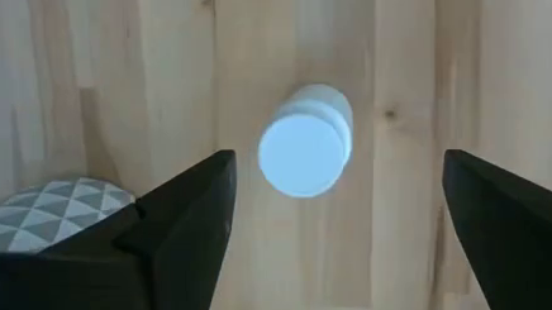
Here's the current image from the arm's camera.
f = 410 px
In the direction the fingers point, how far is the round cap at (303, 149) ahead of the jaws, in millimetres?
52 mm
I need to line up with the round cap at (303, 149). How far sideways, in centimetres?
left 1.3 cm
